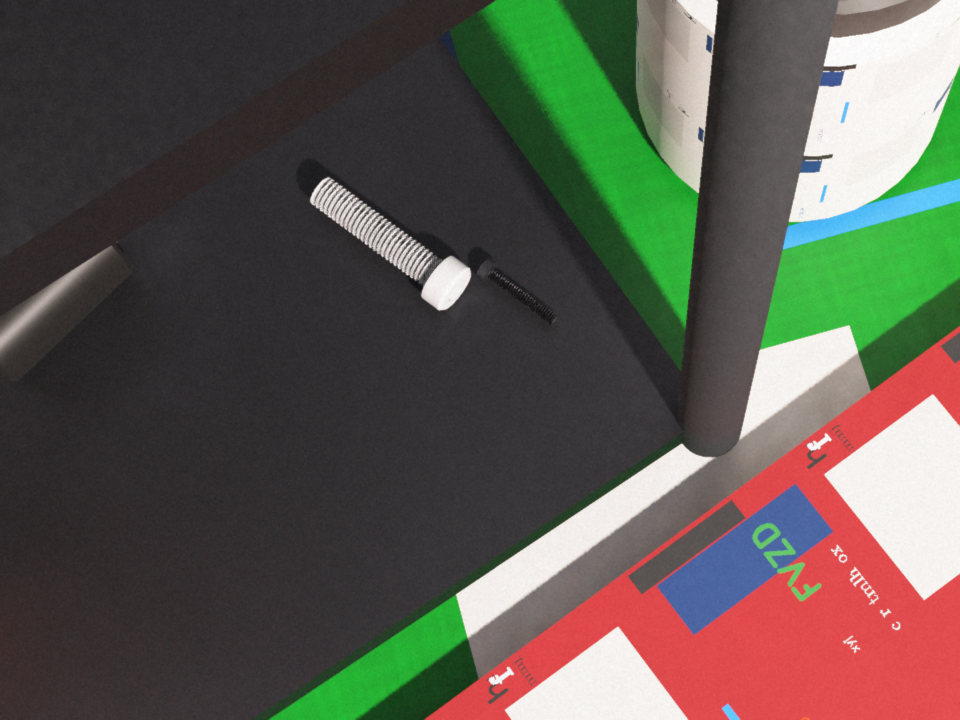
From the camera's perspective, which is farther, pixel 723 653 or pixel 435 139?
pixel 435 139

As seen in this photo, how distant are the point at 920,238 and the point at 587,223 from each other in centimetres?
8.2

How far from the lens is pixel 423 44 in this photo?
0.749 ft

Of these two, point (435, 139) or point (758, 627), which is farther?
point (435, 139)

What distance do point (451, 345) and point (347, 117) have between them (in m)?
0.065

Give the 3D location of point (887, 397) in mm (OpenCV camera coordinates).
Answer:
(96, 9, 500)

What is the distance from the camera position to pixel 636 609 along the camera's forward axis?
49.0 cm

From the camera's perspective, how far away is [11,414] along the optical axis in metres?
0.511

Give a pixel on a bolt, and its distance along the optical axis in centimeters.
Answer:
(514, 290), 50.7 centimeters

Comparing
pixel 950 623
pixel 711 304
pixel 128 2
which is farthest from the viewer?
pixel 950 623

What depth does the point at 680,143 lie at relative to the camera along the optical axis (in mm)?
502

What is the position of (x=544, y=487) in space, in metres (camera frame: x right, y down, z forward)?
(0.015, 0.030, 0.498)

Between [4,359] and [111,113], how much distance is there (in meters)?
0.289

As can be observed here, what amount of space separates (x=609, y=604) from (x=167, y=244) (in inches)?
5.48

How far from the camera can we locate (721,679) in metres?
0.485

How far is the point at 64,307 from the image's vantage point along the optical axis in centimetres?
49.8

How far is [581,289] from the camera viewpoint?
0.510 metres

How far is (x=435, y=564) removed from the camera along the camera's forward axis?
495 mm
